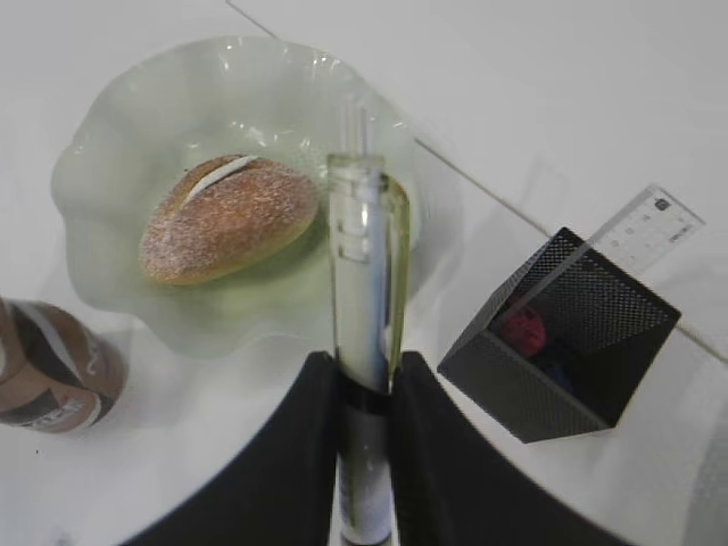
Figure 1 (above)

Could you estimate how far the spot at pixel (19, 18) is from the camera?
Along the camera's viewing axis, the spot at pixel (19, 18) is 43.7 cm out.
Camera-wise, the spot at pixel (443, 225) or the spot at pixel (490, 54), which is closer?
Measured from the camera, the closer of the spot at pixel (443, 225) and the spot at pixel (490, 54) is the spot at pixel (443, 225).
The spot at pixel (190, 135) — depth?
The range from the camera to the spot at pixel (190, 135) is 39.3 cm.
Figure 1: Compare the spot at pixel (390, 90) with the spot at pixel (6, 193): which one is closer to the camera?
Between the spot at pixel (6, 193) and the spot at pixel (390, 90), the nearer to the camera turns out to be the spot at pixel (6, 193).
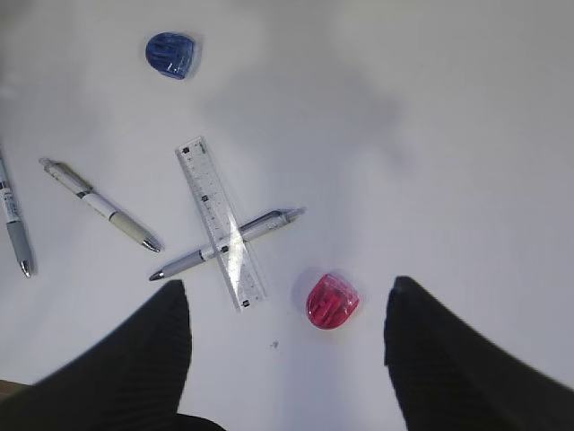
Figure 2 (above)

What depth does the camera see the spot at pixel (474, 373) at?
Judging by eye, the spot at pixel (474, 373) is 7.4 cm from the camera.
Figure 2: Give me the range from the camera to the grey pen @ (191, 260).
The distance from the camera to the grey pen @ (191, 260) is 39.1 cm.
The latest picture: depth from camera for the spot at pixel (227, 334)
Judging by eye, the spot at pixel (227, 334) is 39.1 cm from the camera.
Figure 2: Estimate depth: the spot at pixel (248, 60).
The camera sees the spot at pixel (248, 60) at a depth of 40.1 cm.
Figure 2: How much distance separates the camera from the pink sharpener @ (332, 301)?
The camera sees the pink sharpener @ (332, 301) at a depth of 36.4 cm.
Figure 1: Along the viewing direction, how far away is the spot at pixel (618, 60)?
The spot at pixel (618, 60) lies at roughly 47.2 cm from the camera.
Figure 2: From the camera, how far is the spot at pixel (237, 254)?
The spot at pixel (237, 254) lies at roughly 39.0 cm from the camera.
